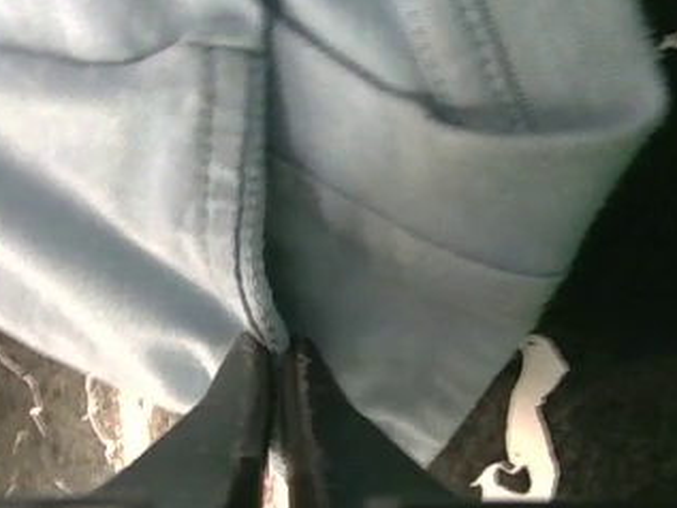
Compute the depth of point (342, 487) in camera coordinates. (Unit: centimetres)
Approximately 8.2 cm.
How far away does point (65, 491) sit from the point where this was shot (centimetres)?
22.7 cm, roughly.
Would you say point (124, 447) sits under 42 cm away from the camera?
yes
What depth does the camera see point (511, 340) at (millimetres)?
It's roughly 137 mm from the lens.
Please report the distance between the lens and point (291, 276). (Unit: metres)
Point (291, 276) sits about 0.146 m away.
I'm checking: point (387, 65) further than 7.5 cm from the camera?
yes
